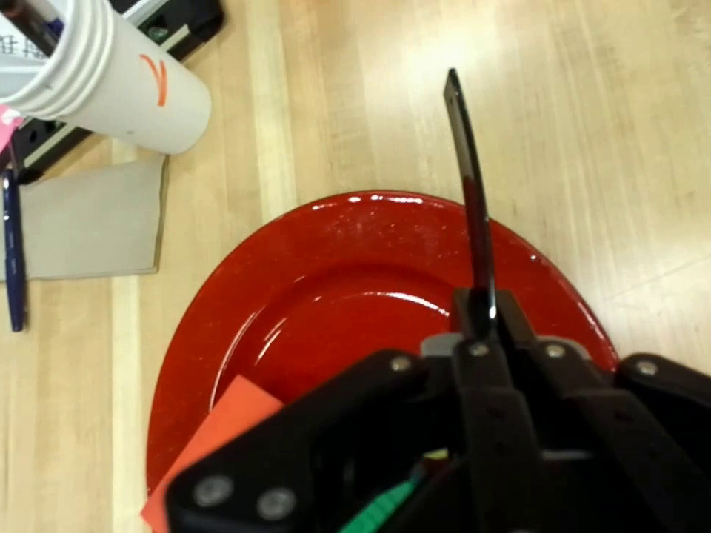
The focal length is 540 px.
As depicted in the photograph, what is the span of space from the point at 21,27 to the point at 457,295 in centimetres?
23.9

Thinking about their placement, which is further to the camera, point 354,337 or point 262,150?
point 262,150

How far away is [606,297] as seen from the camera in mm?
240

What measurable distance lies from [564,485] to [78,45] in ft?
0.977

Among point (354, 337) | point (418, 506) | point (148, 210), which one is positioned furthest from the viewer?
point (148, 210)

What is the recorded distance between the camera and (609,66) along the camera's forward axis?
25.5 cm

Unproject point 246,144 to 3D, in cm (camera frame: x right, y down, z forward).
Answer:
(-7.0, -7.9, 35.7)

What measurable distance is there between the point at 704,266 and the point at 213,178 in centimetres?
28.8

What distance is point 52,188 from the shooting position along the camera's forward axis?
44.6 centimetres

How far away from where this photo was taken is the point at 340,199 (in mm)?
289

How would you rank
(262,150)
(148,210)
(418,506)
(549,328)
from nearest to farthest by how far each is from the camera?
(418,506) → (549,328) → (262,150) → (148,210)

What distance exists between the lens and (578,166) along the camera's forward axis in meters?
0.255

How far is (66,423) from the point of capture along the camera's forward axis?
1.280 feet

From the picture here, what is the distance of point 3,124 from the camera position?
48.6 centimetres

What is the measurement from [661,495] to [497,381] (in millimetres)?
41

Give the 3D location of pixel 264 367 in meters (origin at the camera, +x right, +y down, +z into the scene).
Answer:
(-0.052, 0.058, 0.315)

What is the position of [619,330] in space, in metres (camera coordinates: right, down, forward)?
(0.118, 0.029, 0.236)

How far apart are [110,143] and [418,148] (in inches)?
10.02

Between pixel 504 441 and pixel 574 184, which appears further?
pixel 574 184

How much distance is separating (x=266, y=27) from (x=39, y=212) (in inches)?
9.41

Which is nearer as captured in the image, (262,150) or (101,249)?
(262,150)

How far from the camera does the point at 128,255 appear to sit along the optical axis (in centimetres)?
39.0

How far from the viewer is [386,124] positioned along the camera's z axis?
30.9 cm
